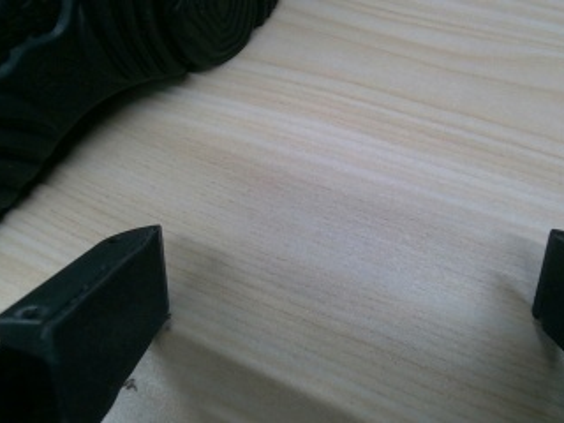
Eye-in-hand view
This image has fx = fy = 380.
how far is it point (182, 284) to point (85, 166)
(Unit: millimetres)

roughly 52 mm

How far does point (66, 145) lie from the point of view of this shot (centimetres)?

Around 12.8 cm.

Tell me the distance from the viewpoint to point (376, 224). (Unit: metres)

It's roughly 0.107 m from the lens.

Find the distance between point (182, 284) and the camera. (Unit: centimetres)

10.4 cm from the camera.

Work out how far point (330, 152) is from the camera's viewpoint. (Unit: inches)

It's 4.7 in away.

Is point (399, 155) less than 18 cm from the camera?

Yes.

